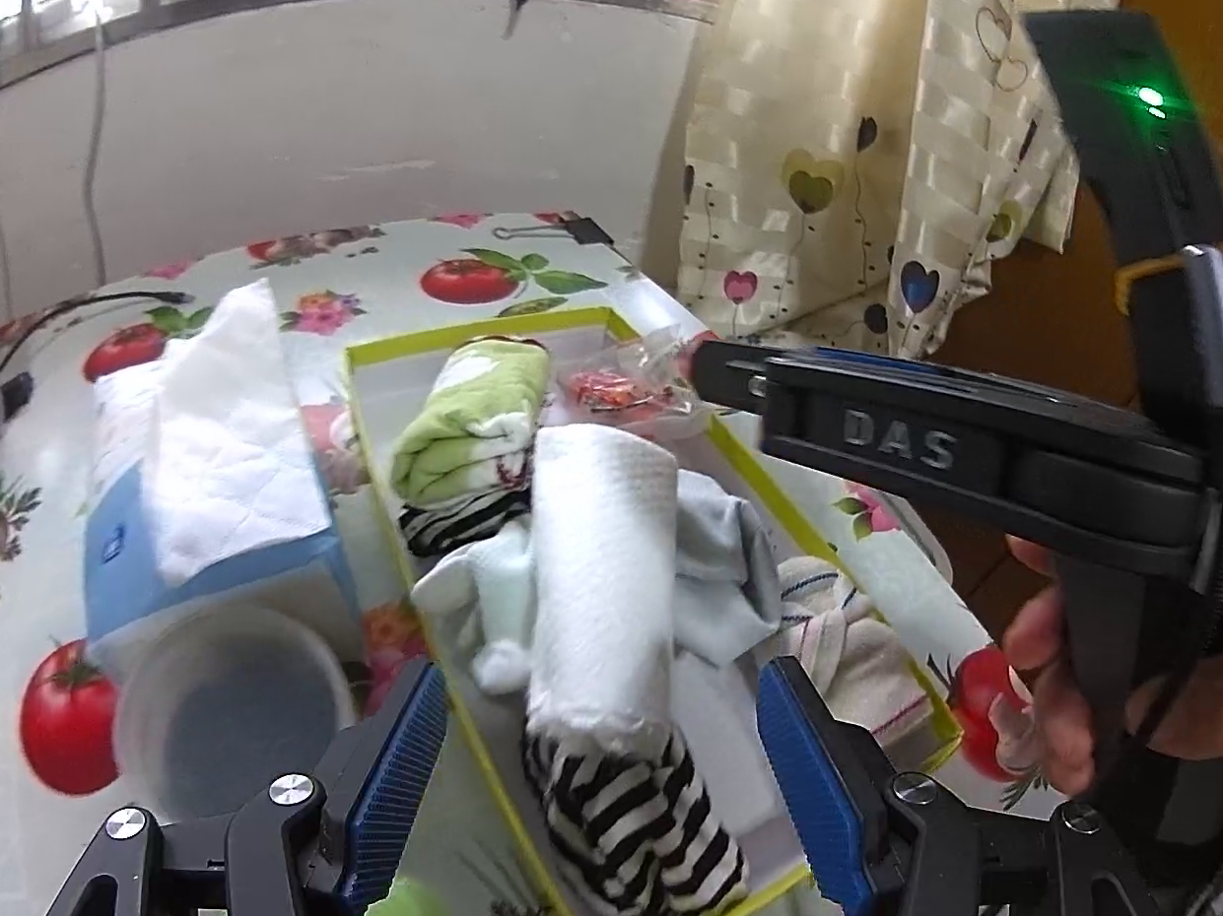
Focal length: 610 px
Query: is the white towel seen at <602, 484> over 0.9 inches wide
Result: Yes
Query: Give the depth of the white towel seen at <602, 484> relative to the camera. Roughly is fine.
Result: 7 inches
